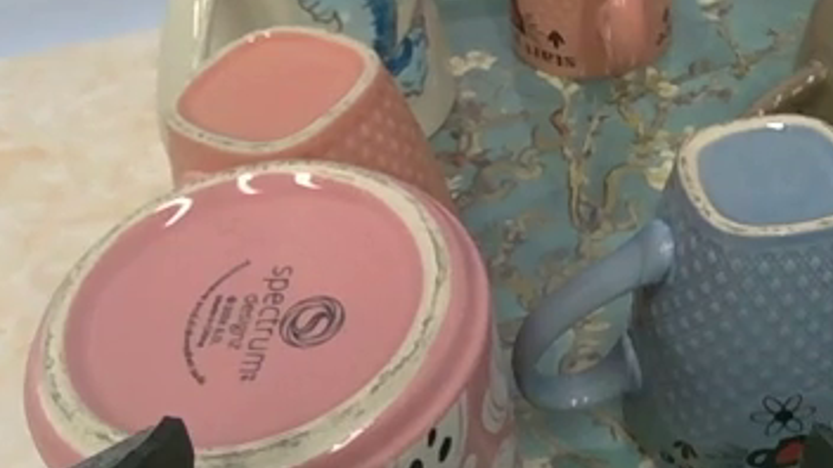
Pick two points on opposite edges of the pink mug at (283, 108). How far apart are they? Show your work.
True size ~ 6.1 cm
Endpoints: (177, 100), (415, 119)
Apparent size = sqrt((415 - 177)**2 + (119 - 100)**2) = 239 px
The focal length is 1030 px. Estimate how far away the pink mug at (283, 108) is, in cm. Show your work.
Distance from the camera = focal length * true size / apparent size = 1030 * 6.1 / 239 = 26.3 cm
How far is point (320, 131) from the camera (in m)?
0.24
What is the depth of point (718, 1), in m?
0.46
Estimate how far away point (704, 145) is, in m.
0.25
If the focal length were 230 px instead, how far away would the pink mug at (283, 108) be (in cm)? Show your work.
Distance from the camera = focal length * true size / apparent size = 230 * 6.1 / 239 = 5.9 cm
